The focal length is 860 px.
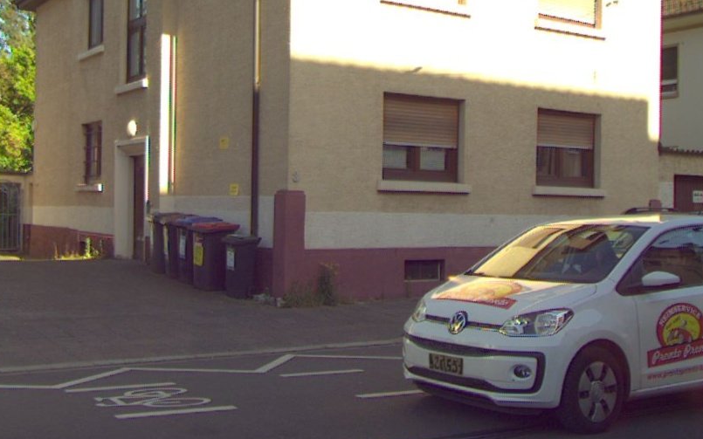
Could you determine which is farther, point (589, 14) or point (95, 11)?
point (95, 11)

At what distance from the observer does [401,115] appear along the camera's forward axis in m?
14.6

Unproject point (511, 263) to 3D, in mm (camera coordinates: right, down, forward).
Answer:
(1196, 319, 6845)

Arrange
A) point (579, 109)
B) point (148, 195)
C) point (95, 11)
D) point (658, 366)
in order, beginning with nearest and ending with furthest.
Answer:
point (658, 366) → point (148, 195) → point (579, 109) → point (95, 11)

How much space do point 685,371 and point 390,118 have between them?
8305 mm

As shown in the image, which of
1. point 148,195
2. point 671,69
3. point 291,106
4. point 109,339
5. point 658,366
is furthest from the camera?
point 671,69

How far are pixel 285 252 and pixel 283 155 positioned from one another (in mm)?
1426

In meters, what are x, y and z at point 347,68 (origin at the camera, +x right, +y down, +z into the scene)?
(-0.10, -2.30, 13.67)

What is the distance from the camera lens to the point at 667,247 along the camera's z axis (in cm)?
720

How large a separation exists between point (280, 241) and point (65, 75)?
31.9 ft

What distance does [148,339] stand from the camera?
9.42 metres

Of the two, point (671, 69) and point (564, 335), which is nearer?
point (564, 335)

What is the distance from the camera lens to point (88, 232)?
60.7 ft

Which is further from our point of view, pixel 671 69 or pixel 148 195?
pixel 671 69

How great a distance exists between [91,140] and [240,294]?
8130 mm

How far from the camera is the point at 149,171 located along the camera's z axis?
16117 millimetres

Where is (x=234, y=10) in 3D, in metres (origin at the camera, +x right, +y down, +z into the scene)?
(-1.96, -3.35, 14.13)

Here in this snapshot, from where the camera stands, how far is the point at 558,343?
5.99 metres

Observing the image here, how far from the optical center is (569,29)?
16.9 metres

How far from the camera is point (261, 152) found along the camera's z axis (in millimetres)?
13424

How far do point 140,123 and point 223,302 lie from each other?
5862mm

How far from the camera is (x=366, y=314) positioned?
39.3ft

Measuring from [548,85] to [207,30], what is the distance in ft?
21.1
